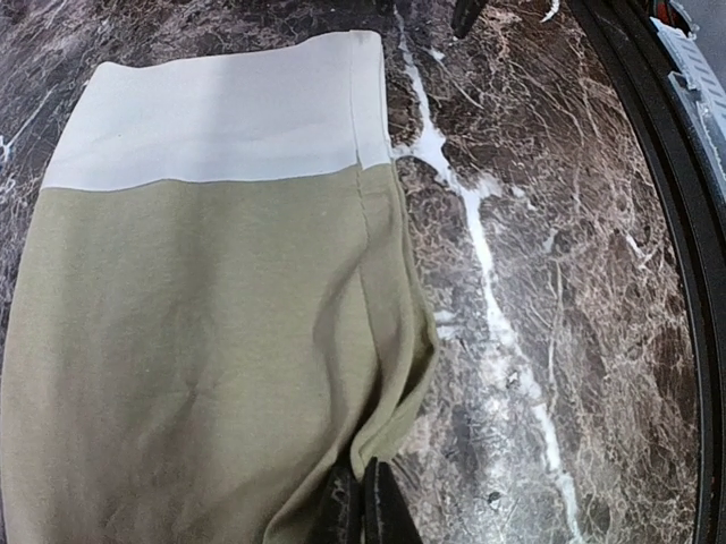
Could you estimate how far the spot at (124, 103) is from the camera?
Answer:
It's about 14.4 centimetres away.
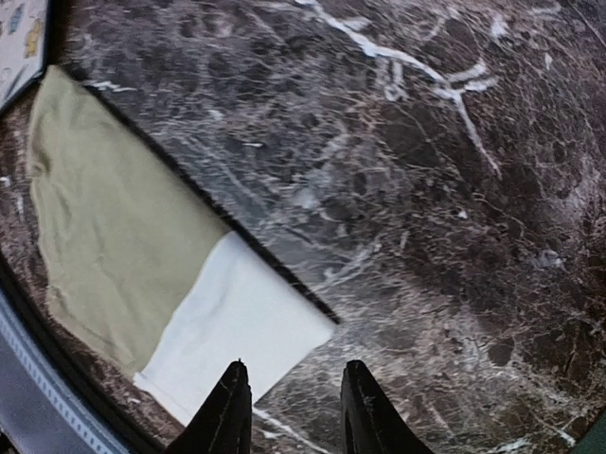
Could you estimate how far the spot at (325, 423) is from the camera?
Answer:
It's about 17.4 centimetres away.
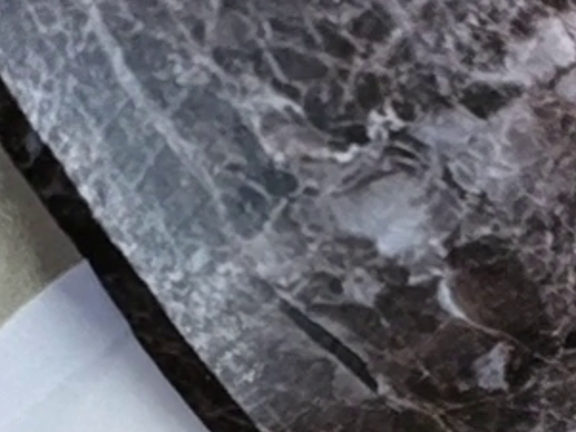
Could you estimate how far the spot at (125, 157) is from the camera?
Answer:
It's about 8.6 centimetres away.
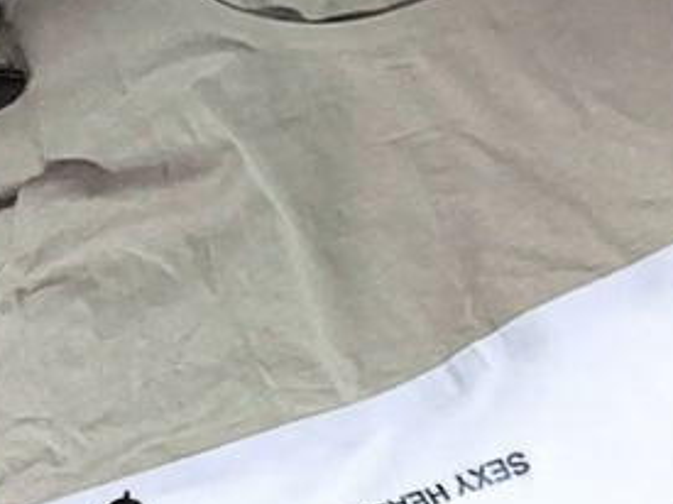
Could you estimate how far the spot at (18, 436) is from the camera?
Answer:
It's about 31.1 centimetres away.
